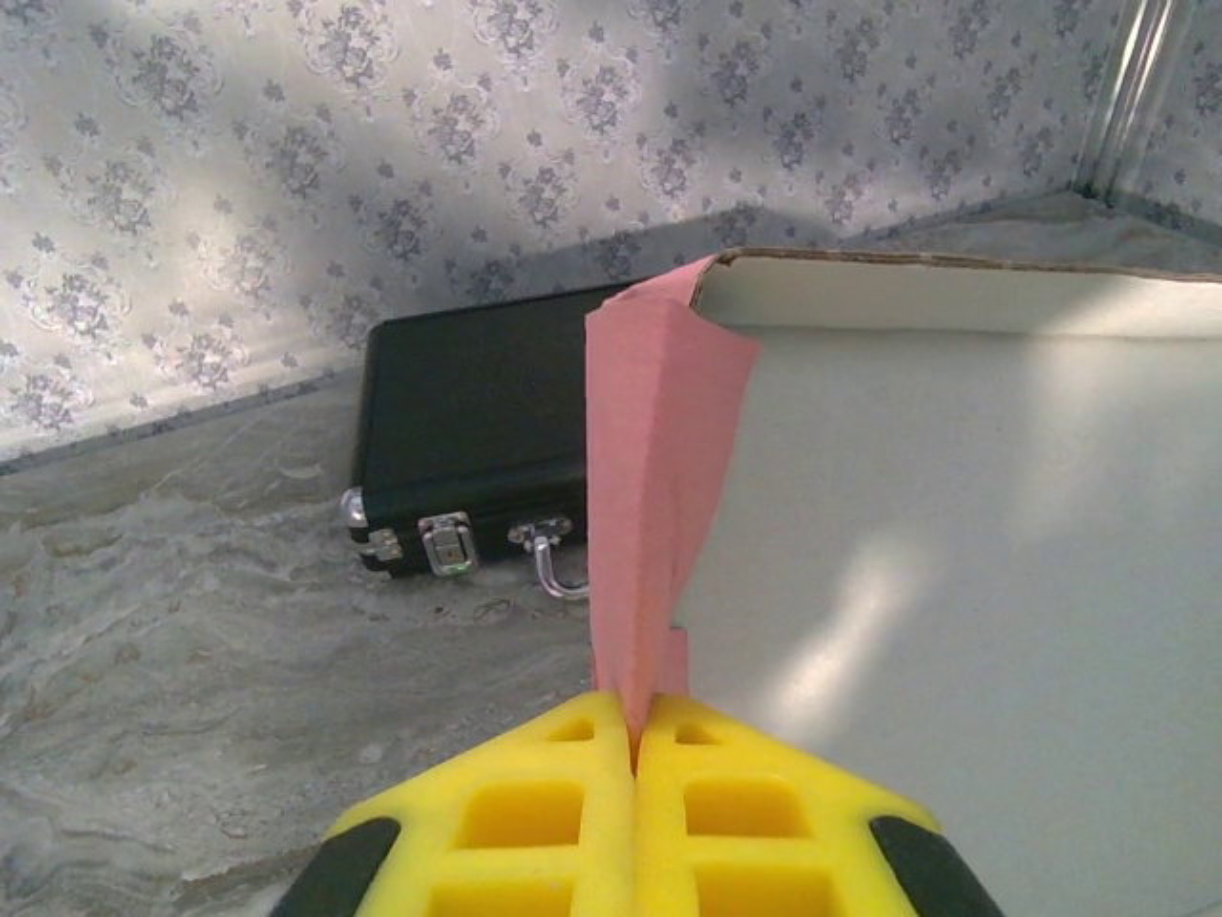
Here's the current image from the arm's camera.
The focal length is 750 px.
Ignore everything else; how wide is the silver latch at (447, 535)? roughly 1.0 inches
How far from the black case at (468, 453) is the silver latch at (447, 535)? roughly 1.8 inches
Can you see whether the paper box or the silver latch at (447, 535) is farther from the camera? the silver latch
